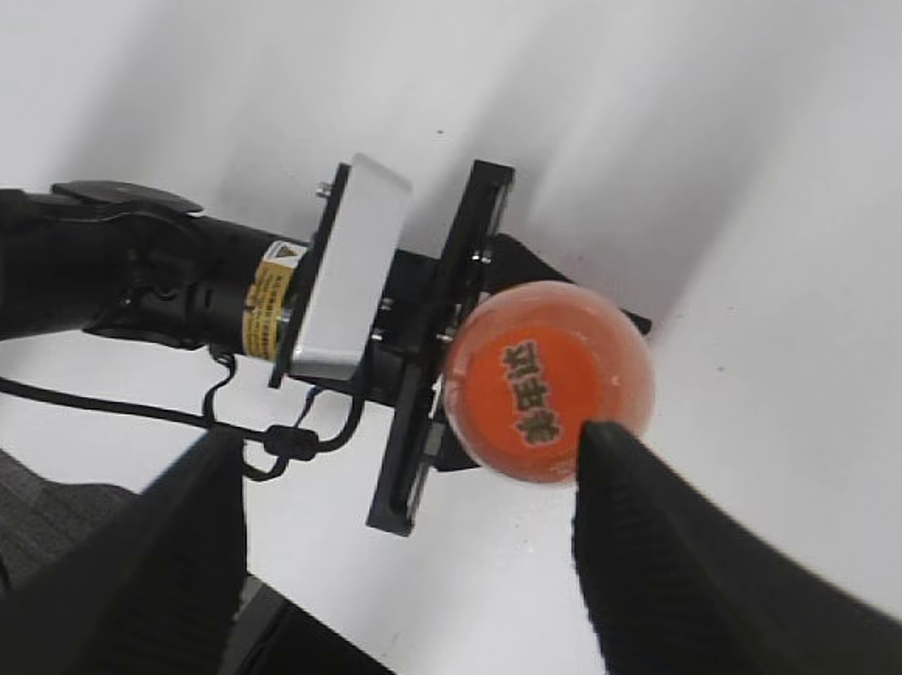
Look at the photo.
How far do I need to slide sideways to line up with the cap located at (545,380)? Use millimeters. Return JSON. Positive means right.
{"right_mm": 29}
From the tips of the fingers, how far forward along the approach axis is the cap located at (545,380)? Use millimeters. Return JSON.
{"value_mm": 41}
